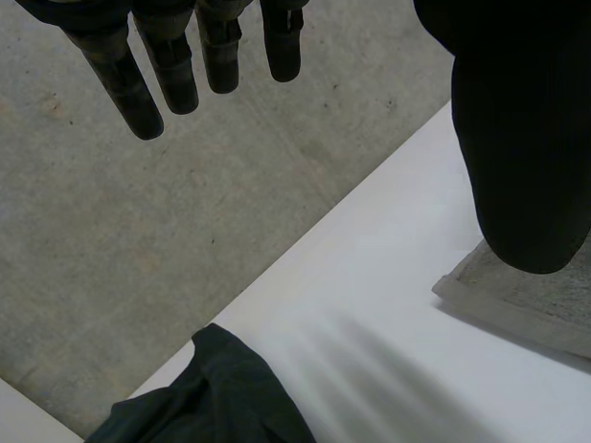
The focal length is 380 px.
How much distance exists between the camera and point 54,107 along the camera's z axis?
0.542 metres

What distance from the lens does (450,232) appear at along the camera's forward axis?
389mm

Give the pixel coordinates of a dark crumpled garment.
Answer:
(208,402)

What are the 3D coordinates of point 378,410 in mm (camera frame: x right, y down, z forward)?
(61, 138, 271)

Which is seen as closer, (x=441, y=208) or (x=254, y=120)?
(x=441, y=208)

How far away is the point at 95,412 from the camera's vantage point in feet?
1.966

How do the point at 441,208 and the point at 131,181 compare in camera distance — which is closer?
the point at 441,208

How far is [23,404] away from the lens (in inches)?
21.37

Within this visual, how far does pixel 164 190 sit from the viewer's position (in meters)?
0.602

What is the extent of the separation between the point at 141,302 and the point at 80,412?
0.197m

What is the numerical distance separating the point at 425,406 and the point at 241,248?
0.447 metres

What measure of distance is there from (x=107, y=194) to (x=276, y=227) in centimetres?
27.6

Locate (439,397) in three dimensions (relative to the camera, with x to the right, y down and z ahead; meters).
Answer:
(0.096, 0.119, 0.251)

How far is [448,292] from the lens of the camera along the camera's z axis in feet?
1.032

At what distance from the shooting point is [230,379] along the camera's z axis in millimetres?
353

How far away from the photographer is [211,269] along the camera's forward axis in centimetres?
63.9

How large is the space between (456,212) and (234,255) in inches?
14.82

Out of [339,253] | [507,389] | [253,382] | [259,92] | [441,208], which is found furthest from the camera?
[259,92]
